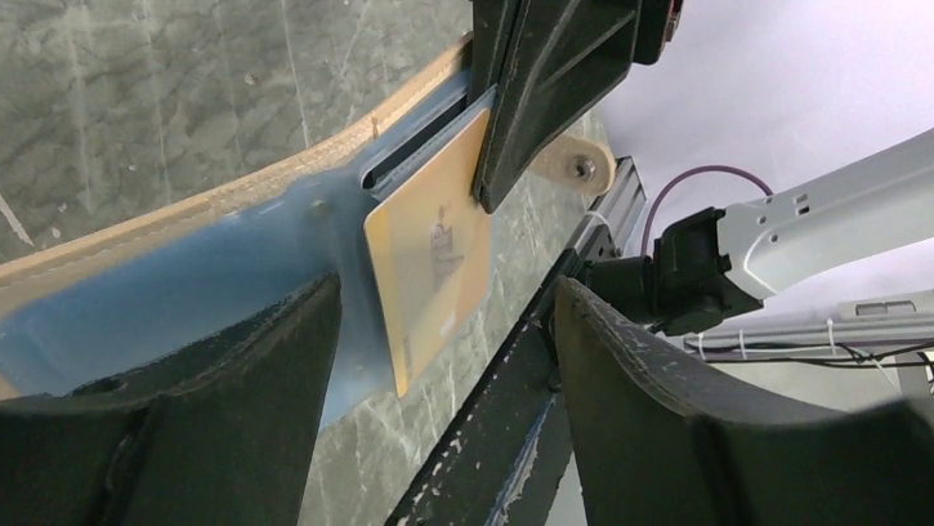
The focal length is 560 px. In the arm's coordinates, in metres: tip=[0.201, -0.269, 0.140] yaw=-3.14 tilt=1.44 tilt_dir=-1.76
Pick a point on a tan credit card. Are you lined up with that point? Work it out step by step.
Tan credit card: at (430, 226)
Spot straight below the gripper: (412, 292)
Offset right in the image ≈ -0.006 m, ignoring height (the point only appears right of the landing spot because of the viewpoint)
Offset up in the image ≈ 0.016 m
Image right, in the arm's axes = (cos(yaw), sin(yaw)) = (cos(-3.14), sin(-3.14)) = (-1.000, -0.002)
Image up, in the arm's axes = (-sin(yaw), cos(yaw)) = (0.002, -1.000)
Move = offset right * image right + offset up * image up = -0.006 * (-1.000, -0.002) + 0.016 * (0.002, -1.000) = (0.006, -0.016) m
New position = tip + move = (0.201, -0.269) + (0.006, -0.016) = (0.207, -0.285) m
Length of the move = sqrt(0.006^2 + (-0.016)^2) = 0.017 m
Lined up (within 0.02 m)? 0.017 < 0.02, so yes
